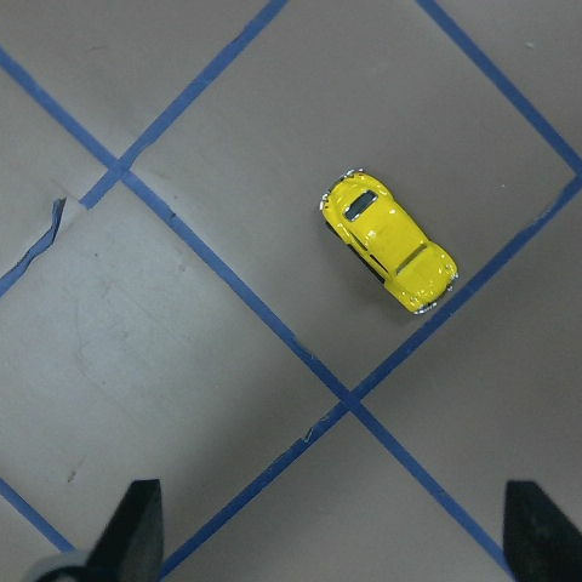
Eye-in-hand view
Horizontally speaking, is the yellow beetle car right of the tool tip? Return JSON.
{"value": true}

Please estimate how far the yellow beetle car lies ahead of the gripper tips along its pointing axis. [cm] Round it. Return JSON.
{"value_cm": 23}

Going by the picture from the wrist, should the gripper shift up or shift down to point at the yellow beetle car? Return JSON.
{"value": "up"}

